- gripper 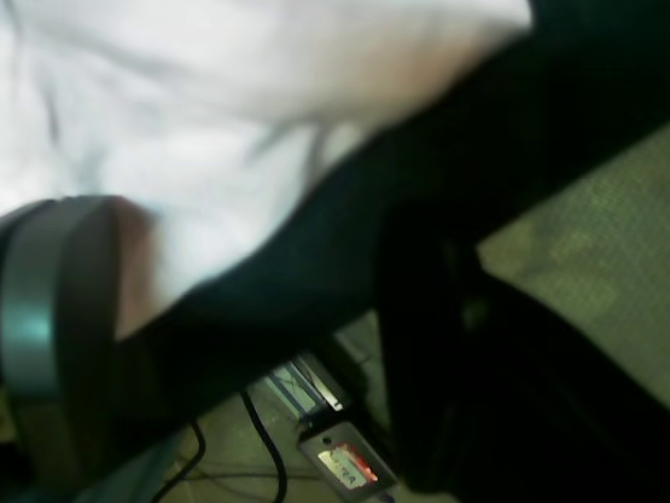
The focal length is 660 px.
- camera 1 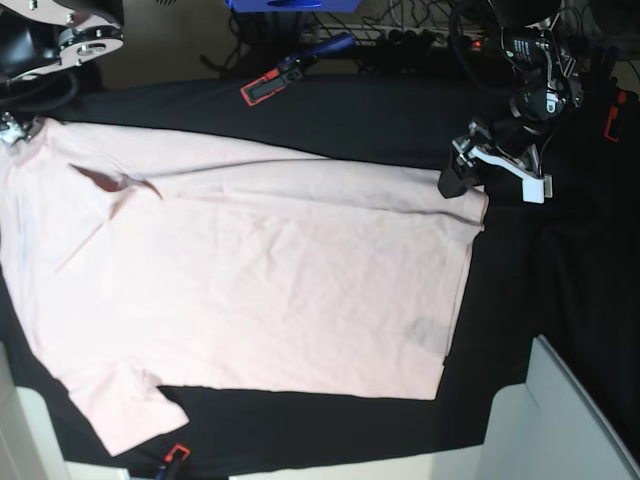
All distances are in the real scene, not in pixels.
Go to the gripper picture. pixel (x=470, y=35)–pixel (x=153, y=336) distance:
78 mm.
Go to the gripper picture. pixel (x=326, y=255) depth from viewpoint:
120 mm.
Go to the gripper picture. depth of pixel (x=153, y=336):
128 mm.
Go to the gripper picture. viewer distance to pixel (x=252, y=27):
104 mm.
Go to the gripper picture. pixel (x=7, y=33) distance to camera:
104 mm.
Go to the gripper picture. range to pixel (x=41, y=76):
106 mm.
